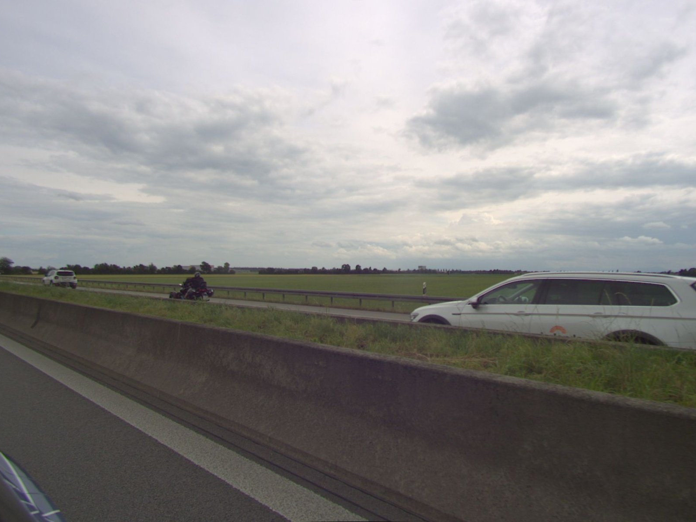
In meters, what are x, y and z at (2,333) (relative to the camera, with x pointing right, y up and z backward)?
(-8.07, -1.64, -10.39)

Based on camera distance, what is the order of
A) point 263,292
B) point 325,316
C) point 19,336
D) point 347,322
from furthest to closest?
point 263,292 > point 325,316 > point 347,322 > point 19,336

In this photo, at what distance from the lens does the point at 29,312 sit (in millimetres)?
9996

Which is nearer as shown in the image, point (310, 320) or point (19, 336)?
point (19, 336)

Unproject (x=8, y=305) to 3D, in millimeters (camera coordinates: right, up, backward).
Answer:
(-8867, -1110, -11593)

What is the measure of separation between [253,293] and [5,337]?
1695 cm

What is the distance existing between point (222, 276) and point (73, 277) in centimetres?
2306

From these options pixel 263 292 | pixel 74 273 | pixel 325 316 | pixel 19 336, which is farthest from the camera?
pixel 74 273

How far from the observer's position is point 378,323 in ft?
46.4

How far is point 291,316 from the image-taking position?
53.8 ft

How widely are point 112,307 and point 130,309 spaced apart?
0.51 m

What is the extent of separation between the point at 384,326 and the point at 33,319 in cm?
896

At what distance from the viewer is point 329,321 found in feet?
48.1

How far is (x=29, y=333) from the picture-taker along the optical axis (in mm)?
9174

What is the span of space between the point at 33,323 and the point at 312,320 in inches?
312

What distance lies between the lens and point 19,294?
12712 mm

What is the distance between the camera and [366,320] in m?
15.3

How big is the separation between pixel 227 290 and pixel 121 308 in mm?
11598

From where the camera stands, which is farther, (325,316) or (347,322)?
(325,316)

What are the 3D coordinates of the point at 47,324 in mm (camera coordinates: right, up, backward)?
(-6024, -1222, -8887)

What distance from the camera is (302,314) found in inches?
696

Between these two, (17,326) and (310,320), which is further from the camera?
(310,320)

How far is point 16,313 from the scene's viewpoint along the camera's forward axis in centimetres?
1075
